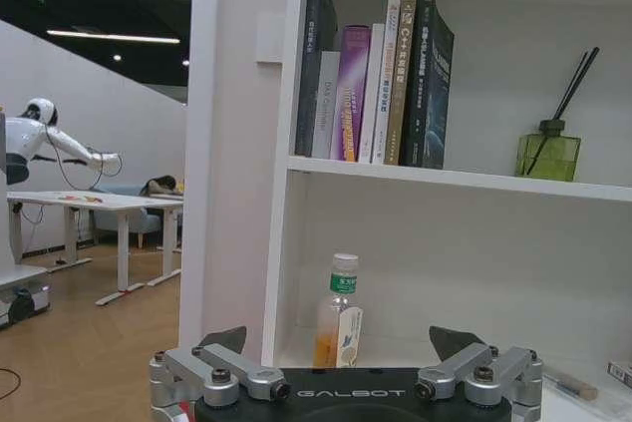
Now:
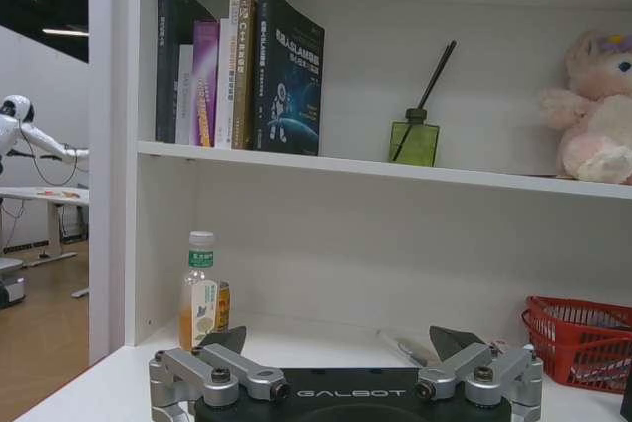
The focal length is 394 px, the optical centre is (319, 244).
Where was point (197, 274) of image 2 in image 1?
[340, 300]
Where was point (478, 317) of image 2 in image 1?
[605, 339]
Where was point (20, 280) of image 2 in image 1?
[45, 288]
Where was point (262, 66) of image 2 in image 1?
[421, 75]
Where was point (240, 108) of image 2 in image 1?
[398, 120]
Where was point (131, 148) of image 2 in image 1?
[281, 164]
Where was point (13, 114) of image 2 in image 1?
[37, 118]
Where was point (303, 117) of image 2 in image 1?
[437, 129]
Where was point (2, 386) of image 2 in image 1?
[43, 401]
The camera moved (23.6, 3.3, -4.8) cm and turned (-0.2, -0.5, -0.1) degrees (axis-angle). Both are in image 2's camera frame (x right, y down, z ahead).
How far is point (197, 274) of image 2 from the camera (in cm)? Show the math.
Same point in image 1: (340, 300)
Lens distortion: small
With the camera's turn undone = (340, 300) rotated by (0.2, 0.5, 0.1) degrees = (343, 299)
Shift in x = 343 − 197 = 146 px
Pixels from centre = 343 − 319 = 24 px
Depth = (focal length × move right − pixels from centre × move ahead) / shift = (394 × 23.6 − 24 × (-4.8)) / 146 = (9298.4 − (-115.2)) / 146 = 9413.6 / 146 = 64.5 cm
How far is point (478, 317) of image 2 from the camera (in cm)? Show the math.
Same point in image 1: (605, 339)
Lens distortion: small
With the camera's turn undone = (605, 339) rotated by (0.2, 0.5, 0.1) degrees = (610, 339)
Shift in x = 610 − 478 = 132 px
Pixels from centre = 610 − 319 = 291 px
Depth = (focal length × move right − pixels from centre × move ahead) / shift = (394 × 23.6 − 291 × (-4.8)) / 132 = (9298.4 − (-1396.8)) / 132 = 10695.2 / 132 = 81.0 cm
